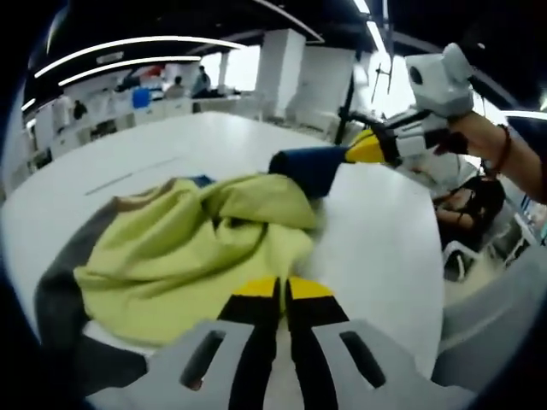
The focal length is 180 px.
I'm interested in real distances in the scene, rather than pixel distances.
The direct distance between pixel [238, 121] and pixel [380, 252] works out to 77.8 cm.
Between pixel [157, 109] and pixel [304, 205], the distance is 226.9 cm.
The distance between the lens and pixel [157, 109] is 156.8 cm.
Pixel [351, 227] lies at roughly 24.7 cm from the camera.
The z-distance from the camera to pixel [304, 205] is 20.1 cm.
Relative to the camera, pixel [380, 252] sits at a depth of 20.9 cm.
